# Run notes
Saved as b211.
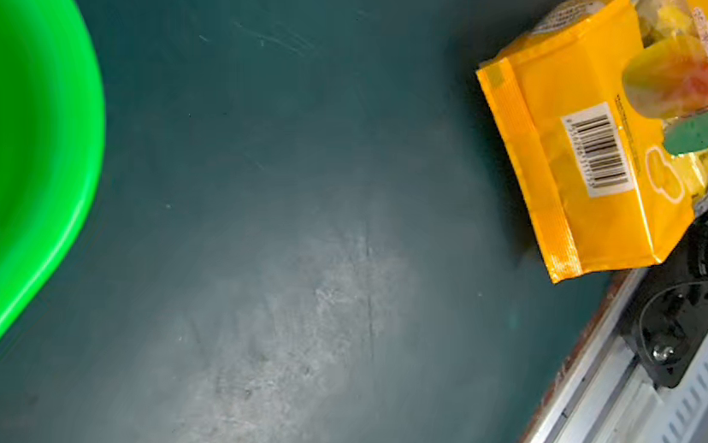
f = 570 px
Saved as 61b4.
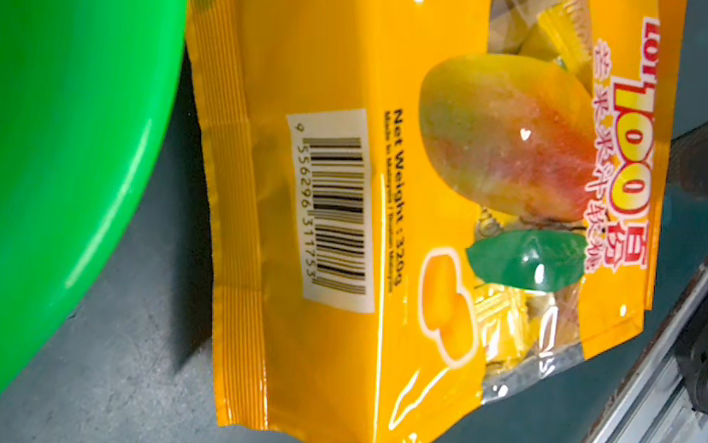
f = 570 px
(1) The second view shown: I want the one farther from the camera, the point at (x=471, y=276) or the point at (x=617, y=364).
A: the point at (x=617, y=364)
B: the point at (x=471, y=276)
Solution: A
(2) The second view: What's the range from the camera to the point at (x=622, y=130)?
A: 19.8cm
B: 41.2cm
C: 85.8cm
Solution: A
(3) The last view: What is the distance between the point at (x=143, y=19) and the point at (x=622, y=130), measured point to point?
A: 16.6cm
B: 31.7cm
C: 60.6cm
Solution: A
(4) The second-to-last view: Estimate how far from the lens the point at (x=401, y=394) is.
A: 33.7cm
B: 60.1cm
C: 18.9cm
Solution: A
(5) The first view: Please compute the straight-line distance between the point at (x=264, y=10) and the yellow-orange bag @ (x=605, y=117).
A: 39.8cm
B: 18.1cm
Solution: B
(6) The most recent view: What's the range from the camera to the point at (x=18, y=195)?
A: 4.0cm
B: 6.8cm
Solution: B
